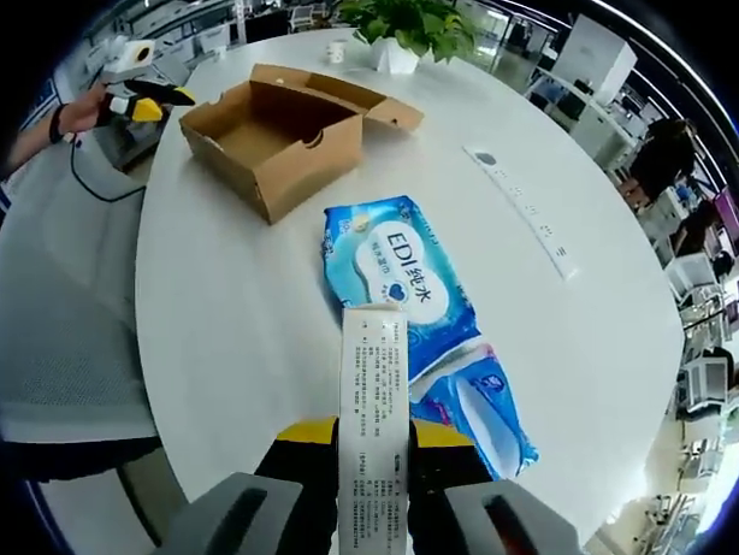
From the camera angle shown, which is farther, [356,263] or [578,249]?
[578,249]

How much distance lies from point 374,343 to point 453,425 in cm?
12.3

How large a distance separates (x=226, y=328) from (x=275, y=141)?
1.023 ft

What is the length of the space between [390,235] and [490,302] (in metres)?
0.139

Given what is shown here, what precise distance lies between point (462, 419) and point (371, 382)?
120 millimetres

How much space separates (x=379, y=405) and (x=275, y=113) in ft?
1.592

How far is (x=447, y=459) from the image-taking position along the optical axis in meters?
0.065

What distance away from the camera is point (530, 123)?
1.769 feet

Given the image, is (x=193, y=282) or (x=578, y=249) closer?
(x=193, y=282)

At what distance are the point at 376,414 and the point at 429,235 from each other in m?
0.202

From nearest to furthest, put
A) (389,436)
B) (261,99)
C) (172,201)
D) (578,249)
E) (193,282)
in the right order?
(389,436) < (193,282) < (172,201) < (578,249) < (261,99)

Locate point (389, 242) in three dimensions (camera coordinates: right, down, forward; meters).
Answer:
(0.019, -0.034, 0.246)

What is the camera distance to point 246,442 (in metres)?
0.183

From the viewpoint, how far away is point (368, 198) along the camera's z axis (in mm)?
320

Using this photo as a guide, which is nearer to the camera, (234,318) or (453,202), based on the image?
(234,318)

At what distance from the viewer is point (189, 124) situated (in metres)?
0.300

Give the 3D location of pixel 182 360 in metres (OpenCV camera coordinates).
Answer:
(-0.203, 0.084, 0.209)

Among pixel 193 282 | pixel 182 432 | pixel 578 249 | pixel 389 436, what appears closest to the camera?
pixel 389 436

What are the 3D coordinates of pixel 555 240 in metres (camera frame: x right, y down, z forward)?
(0.300, -0.068, 0.330)

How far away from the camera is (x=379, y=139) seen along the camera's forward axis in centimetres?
38.5

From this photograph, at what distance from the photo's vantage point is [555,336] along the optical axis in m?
0.258

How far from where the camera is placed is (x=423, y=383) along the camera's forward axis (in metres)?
0.186

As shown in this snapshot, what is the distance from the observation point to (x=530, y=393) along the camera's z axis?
22.5 centimetres
